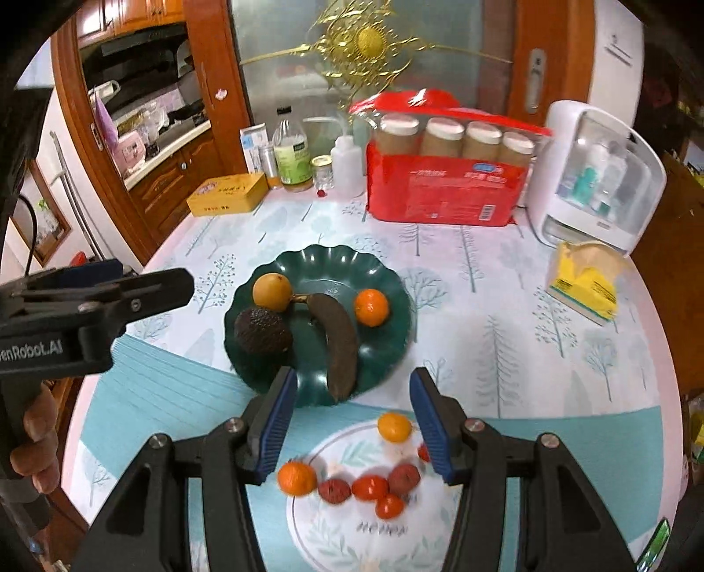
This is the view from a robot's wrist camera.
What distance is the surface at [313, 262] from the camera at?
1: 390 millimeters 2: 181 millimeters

1

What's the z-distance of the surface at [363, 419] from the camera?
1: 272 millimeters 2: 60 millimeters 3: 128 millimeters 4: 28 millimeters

1

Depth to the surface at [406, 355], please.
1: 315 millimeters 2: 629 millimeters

1

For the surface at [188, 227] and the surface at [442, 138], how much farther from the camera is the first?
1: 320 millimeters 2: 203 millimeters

2

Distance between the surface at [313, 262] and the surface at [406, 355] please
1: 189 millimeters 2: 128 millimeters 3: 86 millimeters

1

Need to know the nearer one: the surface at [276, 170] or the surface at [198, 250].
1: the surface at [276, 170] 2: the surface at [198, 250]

2

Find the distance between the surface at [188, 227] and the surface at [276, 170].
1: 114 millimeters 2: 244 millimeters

2

